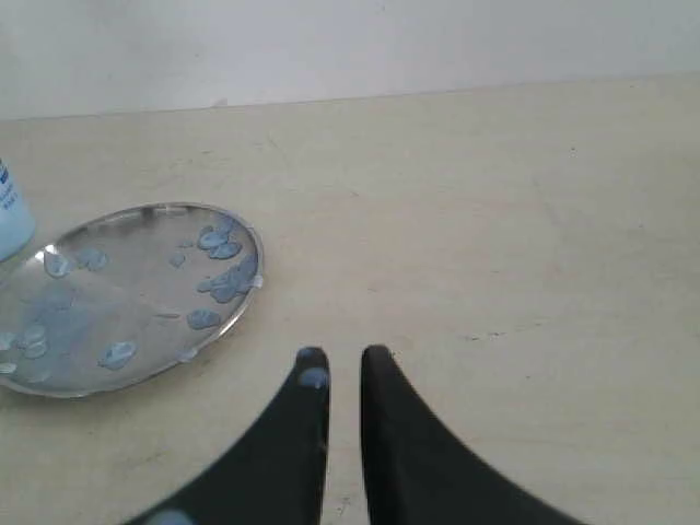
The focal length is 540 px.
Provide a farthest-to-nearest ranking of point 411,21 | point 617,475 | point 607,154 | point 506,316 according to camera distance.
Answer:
1. point 411,21
2. point 607,154
3. point 506,316
4. point 617,475

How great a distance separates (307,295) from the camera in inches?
15.12

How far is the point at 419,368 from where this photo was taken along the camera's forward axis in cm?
32.4

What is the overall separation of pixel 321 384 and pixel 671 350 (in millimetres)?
300

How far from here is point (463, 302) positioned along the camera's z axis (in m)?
0.365

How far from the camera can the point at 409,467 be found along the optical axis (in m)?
0.069

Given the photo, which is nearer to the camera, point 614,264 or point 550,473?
point 550,473

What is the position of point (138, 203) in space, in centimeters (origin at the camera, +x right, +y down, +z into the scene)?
(-19.7, -3.2, 50.7)

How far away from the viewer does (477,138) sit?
21.82 inches

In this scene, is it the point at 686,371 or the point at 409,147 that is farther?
the point at 409,147

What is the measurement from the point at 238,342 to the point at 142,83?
0.452 meters

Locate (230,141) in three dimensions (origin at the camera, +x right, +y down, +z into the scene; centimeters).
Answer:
(-13.2, -10.8, 60.1)

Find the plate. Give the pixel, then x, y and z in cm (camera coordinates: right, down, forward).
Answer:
[109,316], at (-16.6, 5.4, 37.9)

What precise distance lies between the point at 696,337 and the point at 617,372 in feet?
0.194

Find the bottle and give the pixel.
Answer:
(10, 212)

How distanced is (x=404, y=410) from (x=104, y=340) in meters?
0.327

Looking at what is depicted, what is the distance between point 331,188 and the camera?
0.500 metres

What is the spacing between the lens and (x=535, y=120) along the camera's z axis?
0.574 metres

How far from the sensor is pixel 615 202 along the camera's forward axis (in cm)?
44.3
